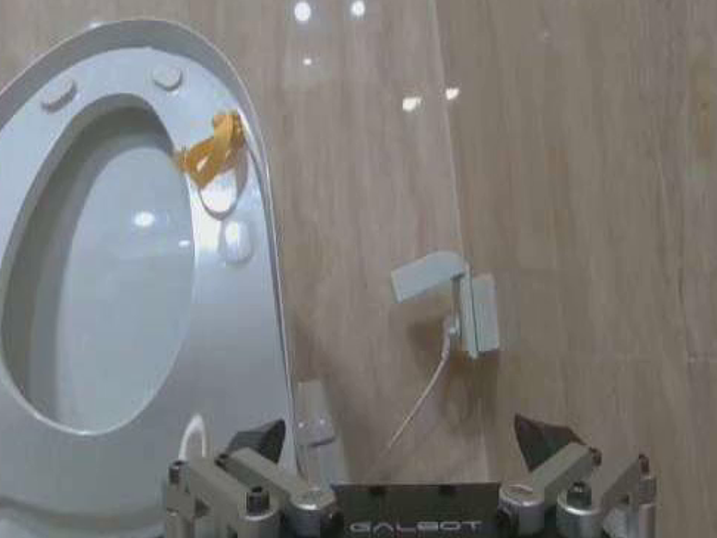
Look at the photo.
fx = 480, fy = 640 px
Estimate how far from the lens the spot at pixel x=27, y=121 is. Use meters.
~0.593 meters
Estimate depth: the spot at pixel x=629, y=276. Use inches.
~13.8 inches
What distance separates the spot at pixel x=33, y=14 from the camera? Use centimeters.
~88.7 centimeters
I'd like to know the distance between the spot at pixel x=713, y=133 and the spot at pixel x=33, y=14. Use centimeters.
~103.8 centimeters
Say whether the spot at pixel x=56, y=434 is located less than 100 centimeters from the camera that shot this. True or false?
true
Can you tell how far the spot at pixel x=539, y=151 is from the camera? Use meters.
~0.500 meters
